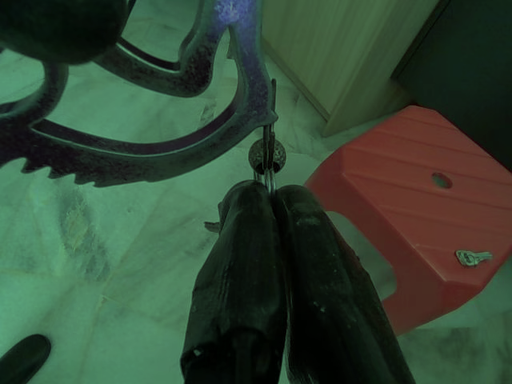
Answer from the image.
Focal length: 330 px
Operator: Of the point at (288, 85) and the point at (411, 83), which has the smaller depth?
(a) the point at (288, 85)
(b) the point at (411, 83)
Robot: b
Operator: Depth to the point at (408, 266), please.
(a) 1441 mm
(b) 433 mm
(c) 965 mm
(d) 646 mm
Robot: b
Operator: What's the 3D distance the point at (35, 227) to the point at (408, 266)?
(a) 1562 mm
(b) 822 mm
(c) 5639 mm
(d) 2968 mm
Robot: b
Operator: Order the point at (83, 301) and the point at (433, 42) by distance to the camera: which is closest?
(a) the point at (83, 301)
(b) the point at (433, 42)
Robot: a
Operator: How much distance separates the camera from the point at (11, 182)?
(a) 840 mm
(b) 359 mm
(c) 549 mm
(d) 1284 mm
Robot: a
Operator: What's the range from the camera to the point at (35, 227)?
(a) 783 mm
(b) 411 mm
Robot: a
